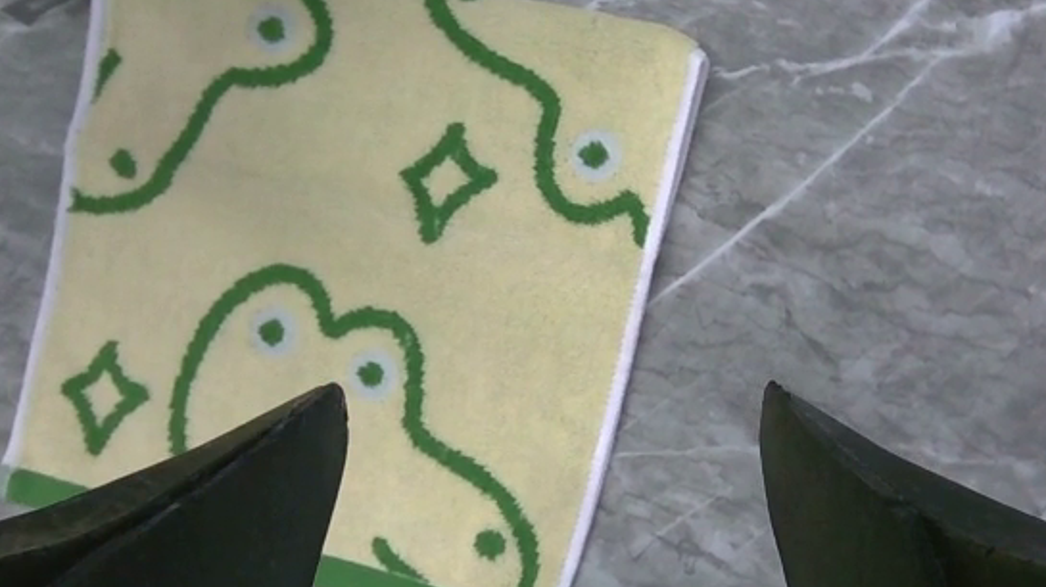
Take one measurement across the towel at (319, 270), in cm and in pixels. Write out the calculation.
Actual size ~ 24.8 cm
Endpoints: (60, 206), (632, 349)
Size in the image = sqrt((632 - 60)**2 + (349 - 206)**2) = 590 px
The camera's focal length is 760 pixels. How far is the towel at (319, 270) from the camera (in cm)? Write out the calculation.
Distance from the camera = focal length * actual size / size in the image = 760 * 24.8 / 590 = 31.9 cm
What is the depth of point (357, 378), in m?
0.303
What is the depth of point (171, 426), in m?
0.311
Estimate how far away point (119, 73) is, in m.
0.314
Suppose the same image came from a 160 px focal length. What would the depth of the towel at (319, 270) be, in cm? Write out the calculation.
Distance from the camera = focal length * actual size / size in the image = 160 * 24.8 / 590 = 6.7 cm
